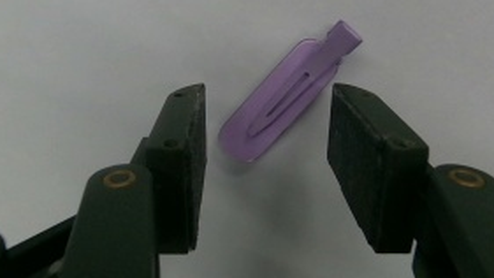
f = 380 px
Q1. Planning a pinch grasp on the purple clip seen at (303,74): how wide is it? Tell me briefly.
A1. That'd be about 15 millimetres.

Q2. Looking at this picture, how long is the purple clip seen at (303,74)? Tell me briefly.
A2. Best guess, 53 millimetres.

